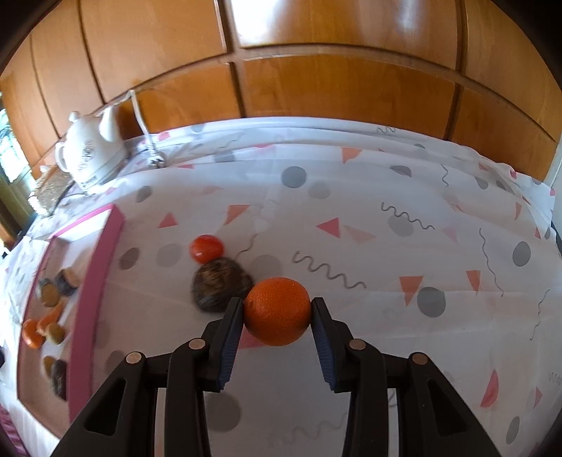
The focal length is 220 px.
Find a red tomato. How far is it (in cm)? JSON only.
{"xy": [206, 249], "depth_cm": 17.8}
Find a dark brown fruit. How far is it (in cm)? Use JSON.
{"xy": [220, 287], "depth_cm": 15.0}
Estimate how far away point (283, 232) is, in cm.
20.8
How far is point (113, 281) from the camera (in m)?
0.185
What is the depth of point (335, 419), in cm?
10.4
